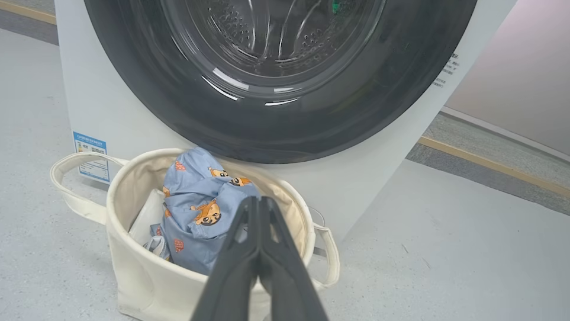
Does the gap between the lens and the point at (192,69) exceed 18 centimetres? yes
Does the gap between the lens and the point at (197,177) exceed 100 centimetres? no
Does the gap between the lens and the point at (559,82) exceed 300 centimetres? no
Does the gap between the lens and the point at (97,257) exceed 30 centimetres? yes
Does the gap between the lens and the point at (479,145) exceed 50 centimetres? yes
